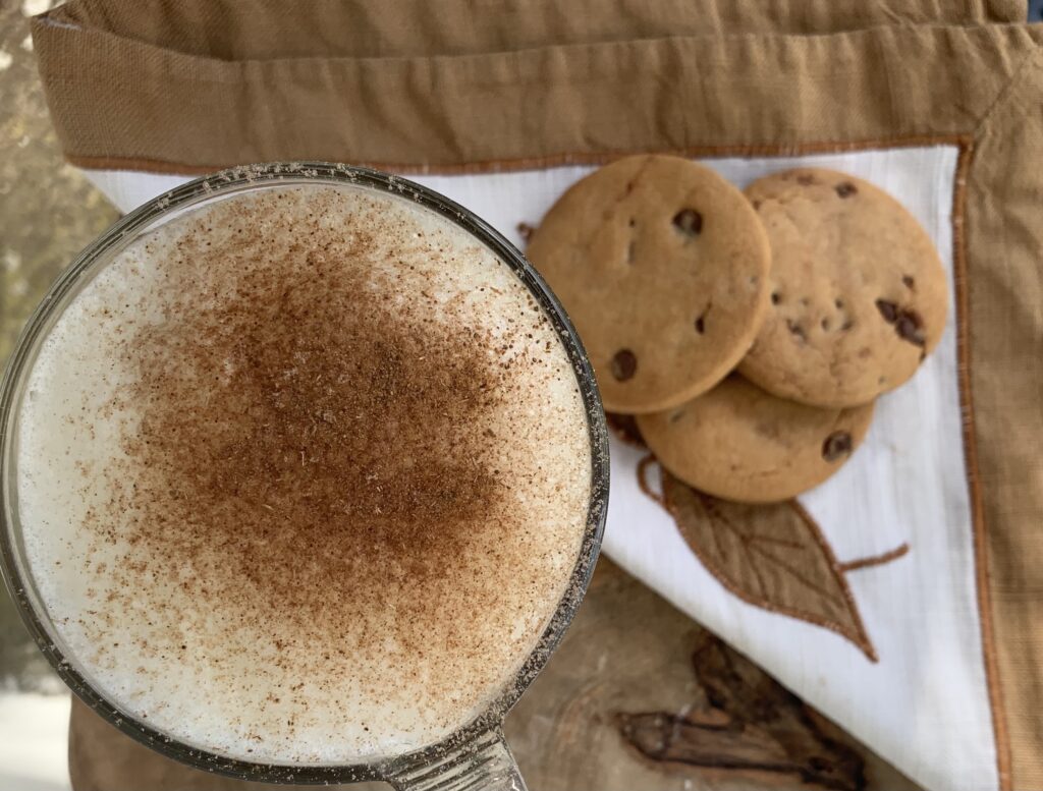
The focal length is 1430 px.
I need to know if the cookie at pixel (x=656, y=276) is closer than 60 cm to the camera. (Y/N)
Y
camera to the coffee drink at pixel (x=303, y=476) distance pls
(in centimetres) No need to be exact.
21 cm
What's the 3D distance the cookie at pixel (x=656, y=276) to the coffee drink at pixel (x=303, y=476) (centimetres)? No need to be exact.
9 cm
